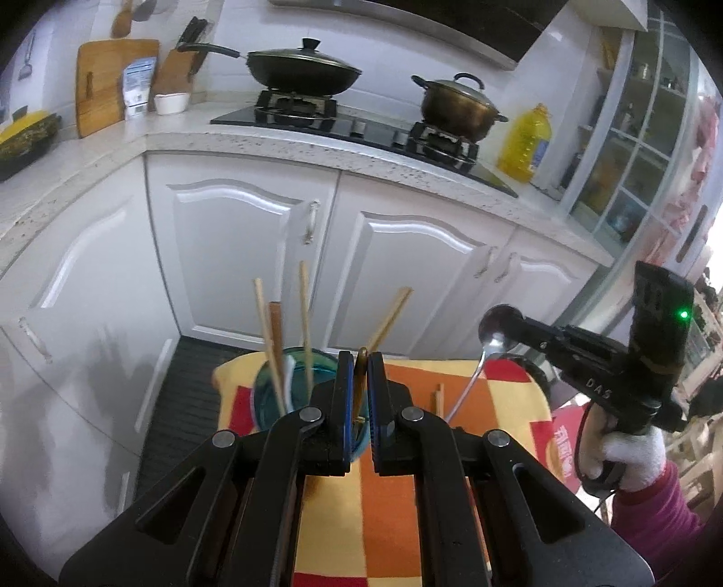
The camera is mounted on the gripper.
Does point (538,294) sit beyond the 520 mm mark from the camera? Yes.
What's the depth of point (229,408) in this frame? 335 mm.
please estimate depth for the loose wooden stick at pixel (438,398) 429 mm.
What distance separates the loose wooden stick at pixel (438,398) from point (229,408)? 327 mm.
